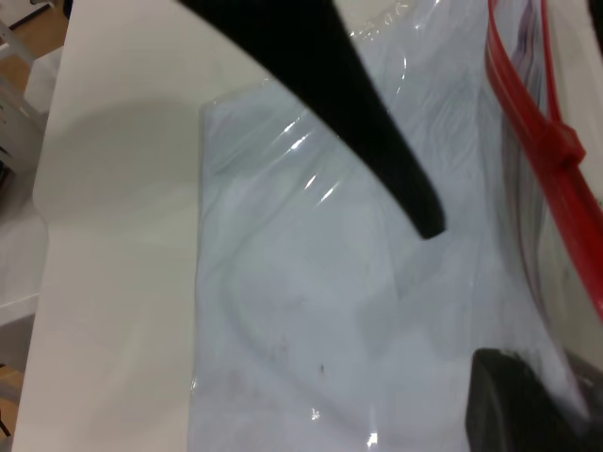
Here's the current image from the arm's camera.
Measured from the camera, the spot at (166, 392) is 28.2 centimetres away.
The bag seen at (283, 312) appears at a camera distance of 27.9 centimetres.
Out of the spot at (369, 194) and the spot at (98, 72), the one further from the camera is the spot at (98, 72).
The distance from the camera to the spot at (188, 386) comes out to 27.8 centimetres.
